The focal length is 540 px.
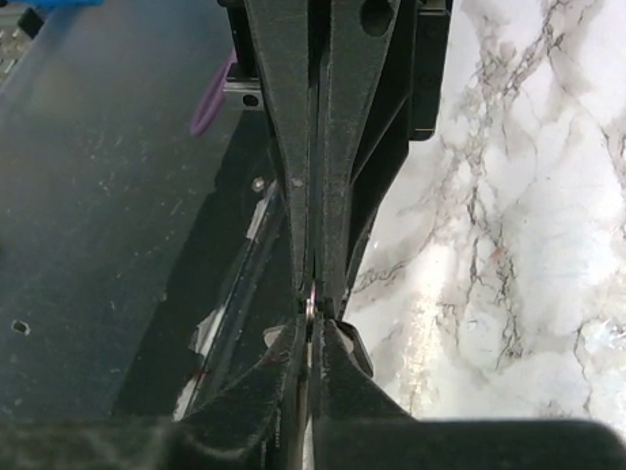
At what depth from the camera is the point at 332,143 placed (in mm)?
142

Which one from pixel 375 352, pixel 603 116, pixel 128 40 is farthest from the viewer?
pixel 128 40

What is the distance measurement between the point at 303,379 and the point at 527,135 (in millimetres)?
334

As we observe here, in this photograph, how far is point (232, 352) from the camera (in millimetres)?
381

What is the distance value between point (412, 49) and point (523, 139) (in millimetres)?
252

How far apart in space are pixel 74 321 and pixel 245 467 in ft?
1.489

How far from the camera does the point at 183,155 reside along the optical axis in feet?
1.638

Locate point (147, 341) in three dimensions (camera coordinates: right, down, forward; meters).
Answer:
(-0.127, 0.082, 0.410)

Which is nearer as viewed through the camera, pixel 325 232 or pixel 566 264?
pixel 325 232

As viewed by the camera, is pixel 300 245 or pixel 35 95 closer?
pixel 300 245

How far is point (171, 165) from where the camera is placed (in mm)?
499

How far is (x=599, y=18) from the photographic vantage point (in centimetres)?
40.7

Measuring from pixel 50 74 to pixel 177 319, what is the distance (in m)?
0.419

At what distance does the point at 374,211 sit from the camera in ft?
0.598

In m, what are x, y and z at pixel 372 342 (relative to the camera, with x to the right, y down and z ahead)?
(0.039, 0.071, 0.347)

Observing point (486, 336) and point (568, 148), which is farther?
point (568, 148)

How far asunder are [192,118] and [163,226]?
0.118m

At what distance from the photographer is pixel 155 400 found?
382 millimetres

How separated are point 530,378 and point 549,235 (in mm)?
94

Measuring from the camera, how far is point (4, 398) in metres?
0.436

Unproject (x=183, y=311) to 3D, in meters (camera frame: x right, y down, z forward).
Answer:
(-0.099, 0.059, 0.412)

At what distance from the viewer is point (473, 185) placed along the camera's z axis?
376 mm

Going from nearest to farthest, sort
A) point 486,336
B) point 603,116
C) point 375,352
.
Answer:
point 486,336 → point 375,352 → point 603,116
